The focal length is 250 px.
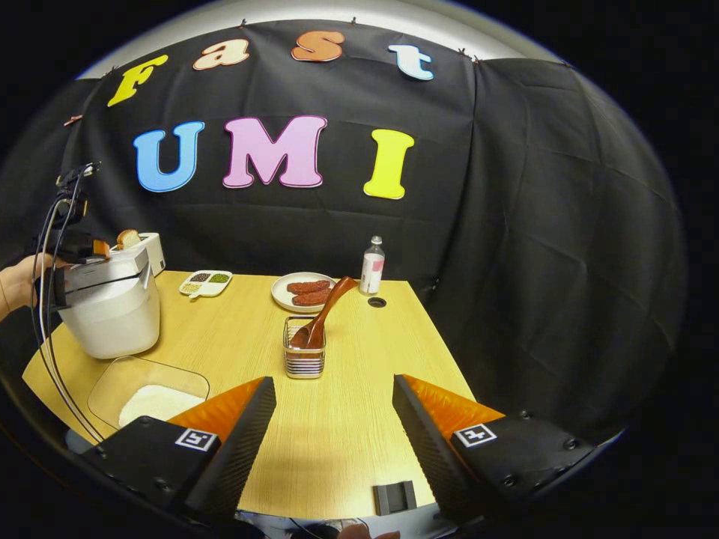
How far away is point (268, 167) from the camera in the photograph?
713 mm

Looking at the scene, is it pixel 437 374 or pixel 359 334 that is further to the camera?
pixel 359 334

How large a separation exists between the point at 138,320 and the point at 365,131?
91.5 cm

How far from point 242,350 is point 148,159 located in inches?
35.22

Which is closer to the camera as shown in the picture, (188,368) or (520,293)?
(188,368)

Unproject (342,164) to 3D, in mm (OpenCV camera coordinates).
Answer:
(-49, -415, 761)

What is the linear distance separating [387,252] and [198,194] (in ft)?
2.52

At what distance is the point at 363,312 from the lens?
0.65 metres

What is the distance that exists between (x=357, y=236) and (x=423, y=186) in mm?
341

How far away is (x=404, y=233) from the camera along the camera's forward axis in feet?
3.02

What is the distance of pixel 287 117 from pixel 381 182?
1.421 feet

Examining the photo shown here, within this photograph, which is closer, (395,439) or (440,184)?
(395,439)

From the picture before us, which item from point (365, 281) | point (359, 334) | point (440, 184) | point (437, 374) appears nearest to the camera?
point (437, 374)

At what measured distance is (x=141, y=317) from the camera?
0.32m

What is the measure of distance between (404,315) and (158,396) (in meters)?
0.64

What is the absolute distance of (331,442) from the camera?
0.27m

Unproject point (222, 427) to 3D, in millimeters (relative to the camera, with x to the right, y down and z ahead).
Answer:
(-55, 75, 66)

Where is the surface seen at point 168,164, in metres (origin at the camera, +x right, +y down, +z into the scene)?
(-0.694, -0.464, 0.599)

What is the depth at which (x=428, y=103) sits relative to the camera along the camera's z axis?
0.71 meters

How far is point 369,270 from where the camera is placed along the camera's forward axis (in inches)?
27.71

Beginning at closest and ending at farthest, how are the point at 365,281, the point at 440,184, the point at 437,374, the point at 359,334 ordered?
1. the point at 437,374
2. the point at 359,334
3. the point at 365,281
4. the point at 440,184

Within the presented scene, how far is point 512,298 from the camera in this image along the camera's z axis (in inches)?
27.48

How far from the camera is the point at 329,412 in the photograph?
0.33 m
